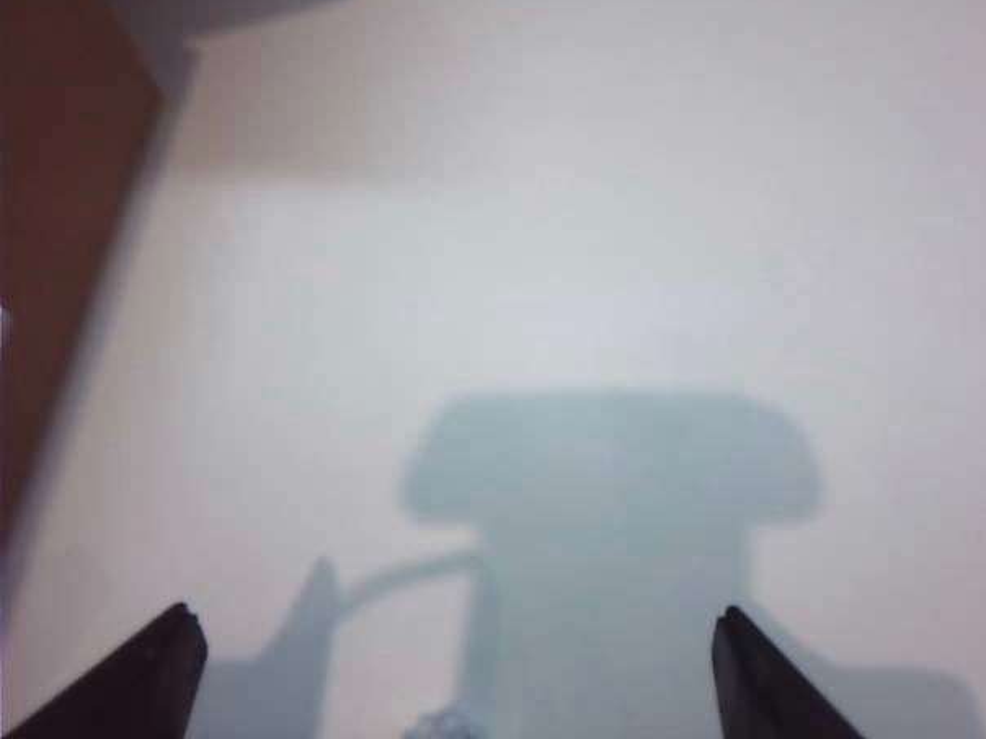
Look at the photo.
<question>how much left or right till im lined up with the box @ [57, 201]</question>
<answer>9.3 cm to the left to line up with the box @ [57, 201].</answer>
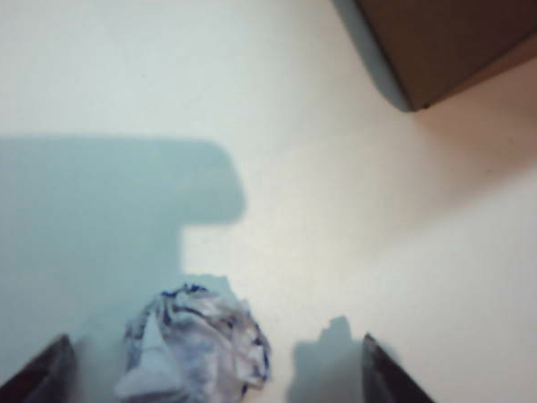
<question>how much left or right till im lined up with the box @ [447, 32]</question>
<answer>5.3 cm to the right to line up with the box @ [447, 32].</answer>
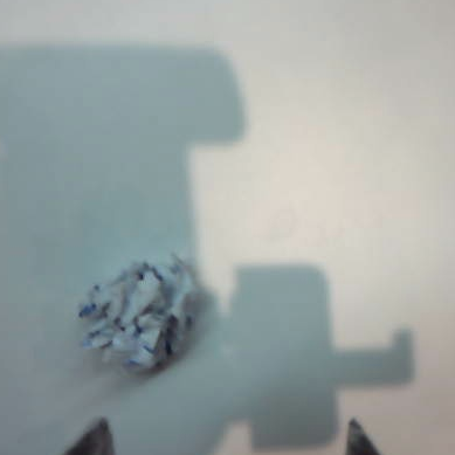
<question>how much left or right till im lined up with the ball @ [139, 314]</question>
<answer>3.3 cm to the left to line up with the ball @ [139, 314].</answer>
